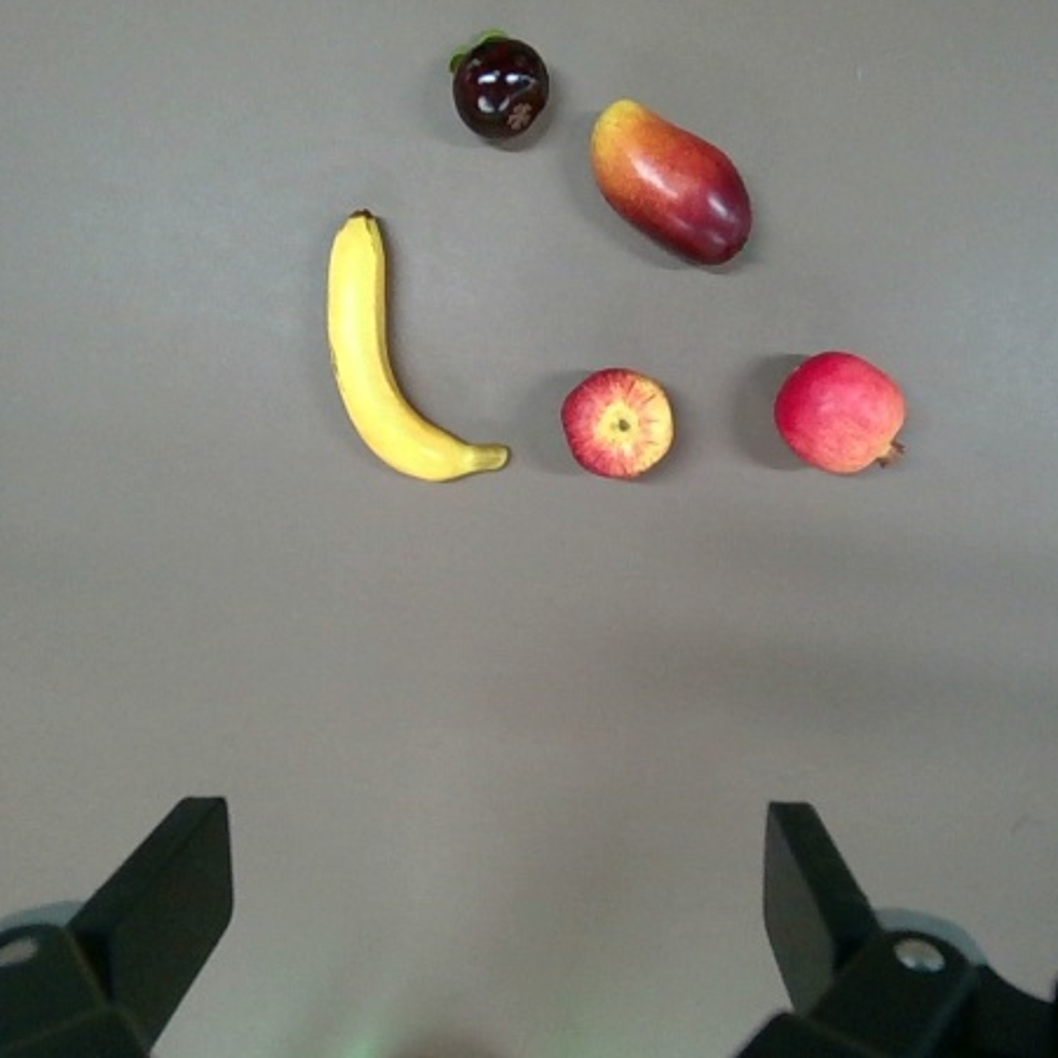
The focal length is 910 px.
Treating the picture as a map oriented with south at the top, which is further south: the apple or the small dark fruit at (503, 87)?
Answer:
the small dark fruit
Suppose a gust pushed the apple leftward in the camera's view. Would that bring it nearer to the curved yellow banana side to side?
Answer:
yes
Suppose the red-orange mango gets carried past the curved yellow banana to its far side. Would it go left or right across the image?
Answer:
left
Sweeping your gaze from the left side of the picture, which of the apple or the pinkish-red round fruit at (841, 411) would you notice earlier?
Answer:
the apple
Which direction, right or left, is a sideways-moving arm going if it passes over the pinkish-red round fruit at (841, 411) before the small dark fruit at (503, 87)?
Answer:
left
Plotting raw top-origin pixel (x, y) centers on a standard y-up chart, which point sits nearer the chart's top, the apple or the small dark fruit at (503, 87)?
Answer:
the apple
